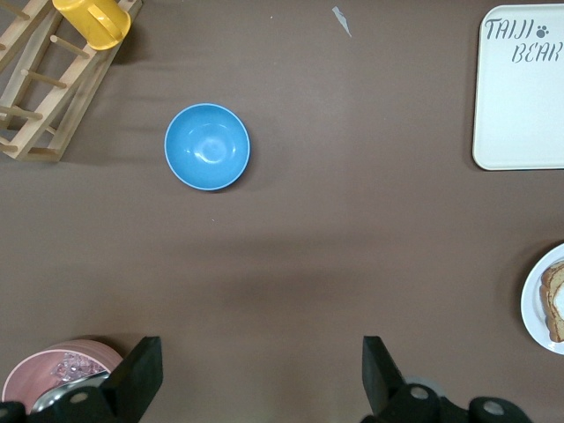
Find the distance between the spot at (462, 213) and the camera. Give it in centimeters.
61
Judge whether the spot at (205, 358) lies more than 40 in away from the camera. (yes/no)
No.
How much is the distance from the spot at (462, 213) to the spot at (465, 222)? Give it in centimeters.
2
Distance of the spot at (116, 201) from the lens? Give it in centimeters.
60
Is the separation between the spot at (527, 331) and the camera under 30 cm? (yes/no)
No.
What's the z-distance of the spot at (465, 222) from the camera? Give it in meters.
0.61
